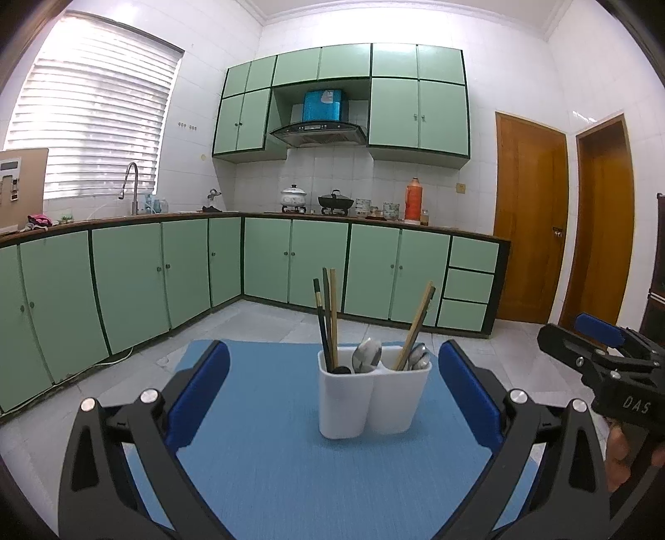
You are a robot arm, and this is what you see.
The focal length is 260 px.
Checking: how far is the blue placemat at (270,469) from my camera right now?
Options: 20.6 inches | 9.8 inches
9.8 inches
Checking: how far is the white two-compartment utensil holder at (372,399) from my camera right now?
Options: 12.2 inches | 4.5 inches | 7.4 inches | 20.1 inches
12.2 inches
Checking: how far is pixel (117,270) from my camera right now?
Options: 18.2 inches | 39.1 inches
39.1 inches
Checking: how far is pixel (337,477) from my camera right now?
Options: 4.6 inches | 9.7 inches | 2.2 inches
9.7 inches
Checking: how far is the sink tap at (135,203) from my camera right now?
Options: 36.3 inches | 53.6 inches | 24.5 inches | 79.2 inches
53.6 inches
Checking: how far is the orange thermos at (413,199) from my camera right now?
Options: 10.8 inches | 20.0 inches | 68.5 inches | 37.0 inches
68.5 inches
